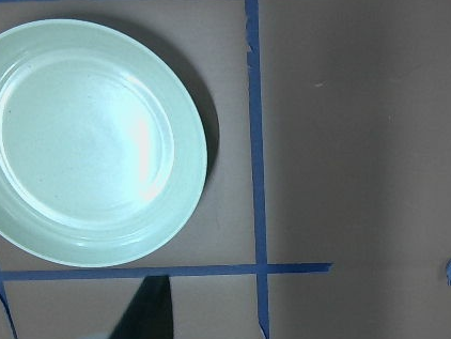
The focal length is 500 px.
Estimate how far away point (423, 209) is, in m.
0.429
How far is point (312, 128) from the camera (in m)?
0.405
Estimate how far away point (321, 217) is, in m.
0.432
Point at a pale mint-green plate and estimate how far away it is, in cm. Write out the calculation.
Position in the image: (77, 147)
Opposite edges: (76, 20), (76, 265)
Apparent size = 265 - 20 = 245 px
Physical size ≈ 19.9 cm
Depth = focal length × physical size / apparent size = 500 × 19.9 / 245 = 40.6 cm
